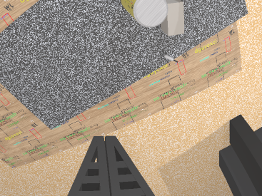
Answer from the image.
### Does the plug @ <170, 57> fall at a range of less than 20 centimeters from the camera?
No.

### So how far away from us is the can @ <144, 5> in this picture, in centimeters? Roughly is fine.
35 centimeters.

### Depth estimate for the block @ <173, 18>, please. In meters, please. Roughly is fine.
0.45 meters.

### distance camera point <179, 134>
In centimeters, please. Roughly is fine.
179 centimeters.

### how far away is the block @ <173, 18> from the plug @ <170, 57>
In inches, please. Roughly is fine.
5 inches.

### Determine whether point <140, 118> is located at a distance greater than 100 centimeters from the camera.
No.

